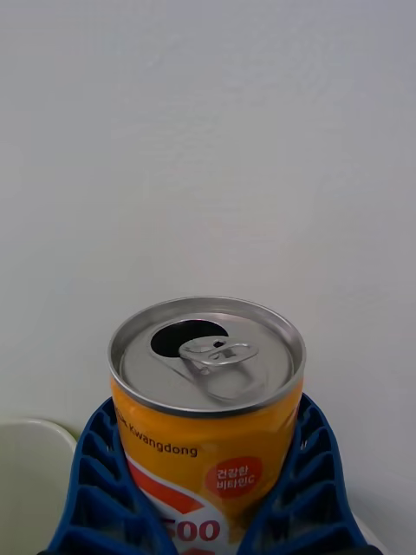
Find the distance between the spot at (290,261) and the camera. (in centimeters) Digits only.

18.5

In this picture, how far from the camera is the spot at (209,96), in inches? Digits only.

6.7

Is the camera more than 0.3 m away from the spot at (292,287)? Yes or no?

no

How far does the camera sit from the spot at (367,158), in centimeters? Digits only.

15.9

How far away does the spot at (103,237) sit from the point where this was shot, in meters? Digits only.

0.221

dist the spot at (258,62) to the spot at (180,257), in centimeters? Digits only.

10.9

